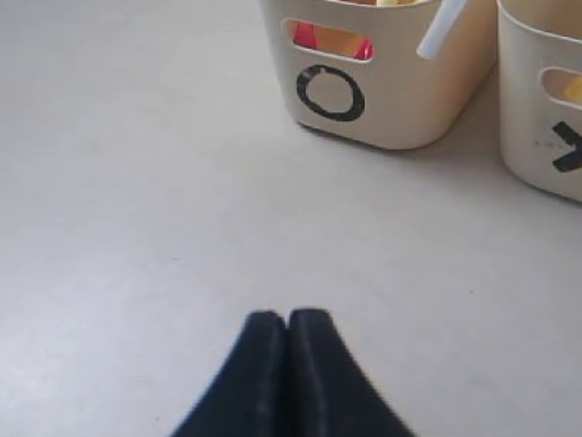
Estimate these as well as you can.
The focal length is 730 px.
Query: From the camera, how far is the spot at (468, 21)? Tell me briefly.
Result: 55.2 centimeters from the camera.
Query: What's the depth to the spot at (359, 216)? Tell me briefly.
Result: Close to 55.7 centimeters.
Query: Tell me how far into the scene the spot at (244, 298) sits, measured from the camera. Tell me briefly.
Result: Roughly 51.7 centimeters from the viewpoint.
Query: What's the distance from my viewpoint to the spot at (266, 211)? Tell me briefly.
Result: Approximately 57.4 centimeters.
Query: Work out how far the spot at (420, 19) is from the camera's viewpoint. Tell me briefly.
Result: 49.6 centimeters.
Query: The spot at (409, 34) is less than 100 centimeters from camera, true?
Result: Yes.
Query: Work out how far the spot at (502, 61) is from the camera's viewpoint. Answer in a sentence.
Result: I'd say 49.4 centimeters.
